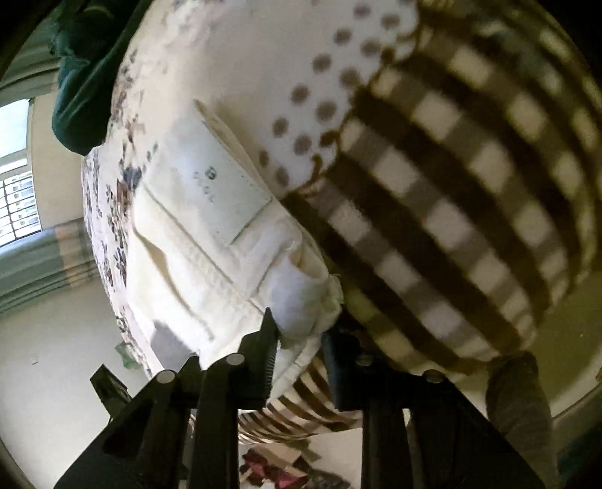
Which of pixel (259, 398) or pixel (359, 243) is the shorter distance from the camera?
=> Pixel (259, 398) sits closer.
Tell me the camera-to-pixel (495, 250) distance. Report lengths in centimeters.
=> I'd say 6.7 cm.
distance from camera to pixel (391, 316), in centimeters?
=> About 10.2 cm.
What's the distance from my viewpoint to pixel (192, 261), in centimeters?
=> Somewhere near 13.7 cm.
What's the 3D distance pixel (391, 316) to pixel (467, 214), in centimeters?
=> Straight line: 5.8 cm.
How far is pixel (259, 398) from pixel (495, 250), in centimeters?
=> It comes to 10.2 cm.
